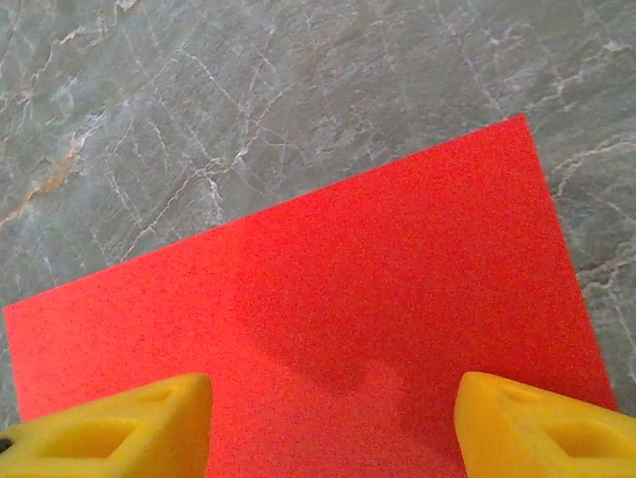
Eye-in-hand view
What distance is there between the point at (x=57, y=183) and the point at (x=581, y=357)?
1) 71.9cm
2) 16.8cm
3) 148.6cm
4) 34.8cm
2

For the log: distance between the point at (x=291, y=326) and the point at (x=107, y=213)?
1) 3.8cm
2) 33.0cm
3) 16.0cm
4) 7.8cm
4

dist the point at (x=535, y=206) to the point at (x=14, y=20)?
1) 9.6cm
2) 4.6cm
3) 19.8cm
3

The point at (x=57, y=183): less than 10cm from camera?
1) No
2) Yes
1

